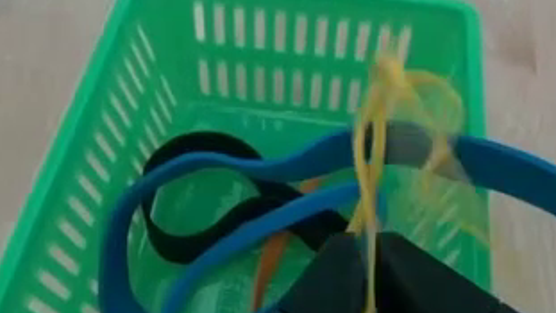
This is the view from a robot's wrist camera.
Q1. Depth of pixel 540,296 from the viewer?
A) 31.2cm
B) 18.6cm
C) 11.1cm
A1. B

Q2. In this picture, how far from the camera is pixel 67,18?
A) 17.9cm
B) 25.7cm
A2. B

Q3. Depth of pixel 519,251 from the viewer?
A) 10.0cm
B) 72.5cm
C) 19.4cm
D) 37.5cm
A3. C

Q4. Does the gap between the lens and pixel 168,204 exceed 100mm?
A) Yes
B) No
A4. A

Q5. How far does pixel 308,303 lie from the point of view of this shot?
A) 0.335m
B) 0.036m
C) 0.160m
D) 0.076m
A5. D

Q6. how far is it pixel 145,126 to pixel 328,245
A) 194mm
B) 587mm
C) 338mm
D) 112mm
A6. D

